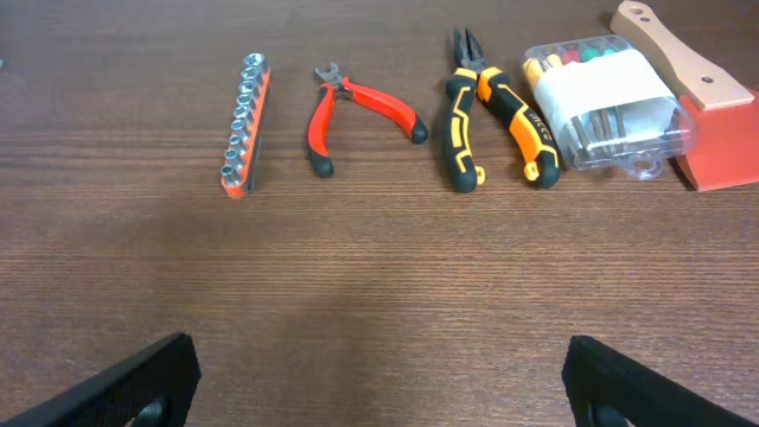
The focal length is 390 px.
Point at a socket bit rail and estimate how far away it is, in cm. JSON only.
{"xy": [247, 125], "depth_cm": 26.3}
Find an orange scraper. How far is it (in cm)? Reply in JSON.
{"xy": [700, 101], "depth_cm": 24.7}
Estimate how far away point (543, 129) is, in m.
0.238
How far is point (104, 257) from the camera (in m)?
0.228
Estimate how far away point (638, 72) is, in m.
0.237
